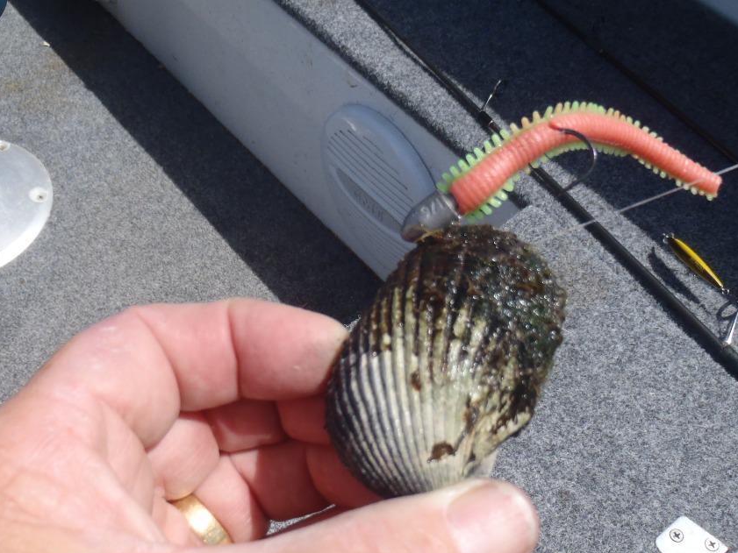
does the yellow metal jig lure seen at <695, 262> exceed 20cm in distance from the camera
Yes.
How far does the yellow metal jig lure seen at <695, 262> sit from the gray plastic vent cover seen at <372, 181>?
21.7cm.
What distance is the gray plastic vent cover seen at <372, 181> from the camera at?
67.4cm.
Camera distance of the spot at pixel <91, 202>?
82.3cm.
